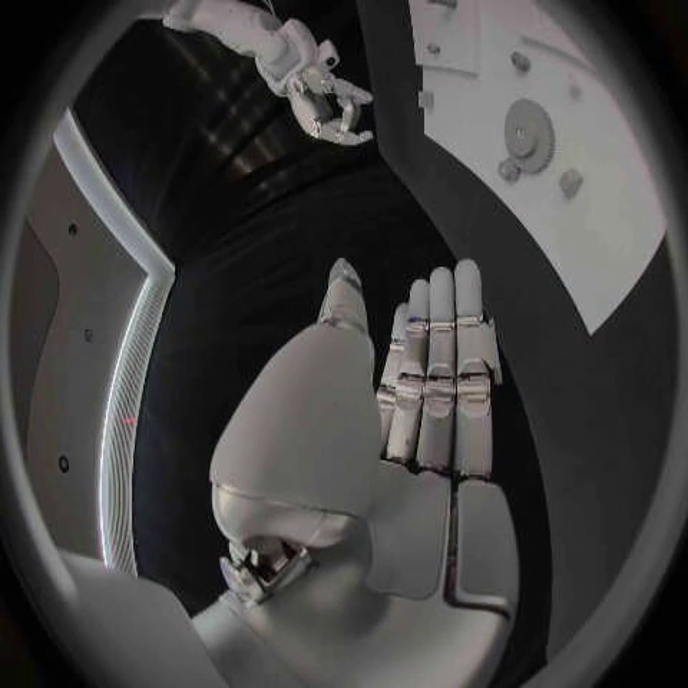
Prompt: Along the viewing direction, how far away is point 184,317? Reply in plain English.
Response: The photo places point 184,317 at a depth of 34.2 inches.

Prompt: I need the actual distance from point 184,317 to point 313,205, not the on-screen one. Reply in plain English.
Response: The actual distance between point 184,317 and point 313,205 is close to 35.7 inches.

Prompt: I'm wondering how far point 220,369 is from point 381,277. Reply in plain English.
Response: The distance of point 381,277 from point 220,369 is about 28.4 inches.

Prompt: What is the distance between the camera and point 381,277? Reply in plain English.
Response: From where the picture was taken, point 381,277 is about 29.5 inches away.

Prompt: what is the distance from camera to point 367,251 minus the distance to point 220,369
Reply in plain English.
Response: Relative to point 220,369, point 367,251 is further back by 4.6 inches.

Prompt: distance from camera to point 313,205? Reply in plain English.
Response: The estimated depth of point 313,205 from the camera is 40.4 inches.

